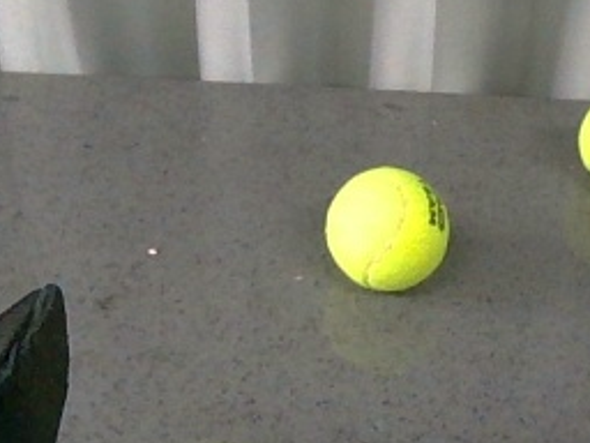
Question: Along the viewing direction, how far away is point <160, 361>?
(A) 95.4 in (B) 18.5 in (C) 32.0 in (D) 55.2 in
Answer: B

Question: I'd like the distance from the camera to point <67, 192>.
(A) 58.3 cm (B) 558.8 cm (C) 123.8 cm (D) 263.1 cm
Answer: A

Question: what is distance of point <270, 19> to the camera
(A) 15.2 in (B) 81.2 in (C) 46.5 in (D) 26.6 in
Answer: D

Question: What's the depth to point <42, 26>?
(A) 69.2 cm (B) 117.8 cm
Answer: A

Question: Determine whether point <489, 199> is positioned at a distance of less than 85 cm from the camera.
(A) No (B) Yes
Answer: B

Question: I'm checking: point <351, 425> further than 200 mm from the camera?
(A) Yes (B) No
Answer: A

